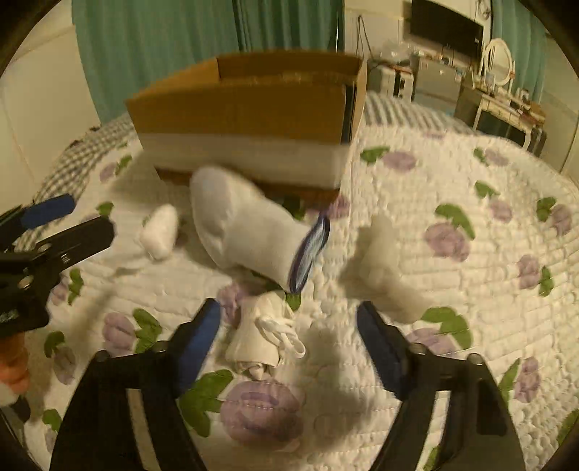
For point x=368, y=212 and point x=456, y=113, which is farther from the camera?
point x=456, y=113
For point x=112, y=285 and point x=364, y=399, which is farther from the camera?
point x=112, y=285
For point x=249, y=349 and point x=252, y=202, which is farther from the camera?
point x=252, y=202
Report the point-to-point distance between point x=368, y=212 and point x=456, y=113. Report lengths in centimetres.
206.6
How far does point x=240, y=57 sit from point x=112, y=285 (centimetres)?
33.6
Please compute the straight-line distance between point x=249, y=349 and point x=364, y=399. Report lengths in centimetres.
7.3
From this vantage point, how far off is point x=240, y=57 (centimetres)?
23.6
